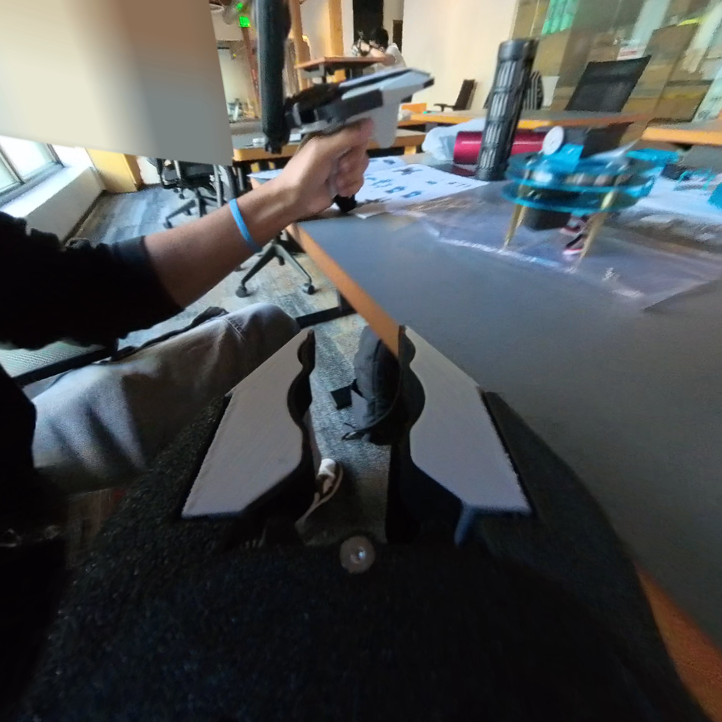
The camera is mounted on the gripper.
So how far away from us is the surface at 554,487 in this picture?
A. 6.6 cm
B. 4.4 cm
A
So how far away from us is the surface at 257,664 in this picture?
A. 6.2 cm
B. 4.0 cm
B
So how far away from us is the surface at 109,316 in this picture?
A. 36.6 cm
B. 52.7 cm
A
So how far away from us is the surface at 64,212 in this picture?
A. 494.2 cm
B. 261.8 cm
B
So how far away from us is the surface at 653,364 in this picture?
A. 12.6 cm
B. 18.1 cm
B
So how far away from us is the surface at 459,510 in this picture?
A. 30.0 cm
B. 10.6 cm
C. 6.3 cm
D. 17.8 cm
C
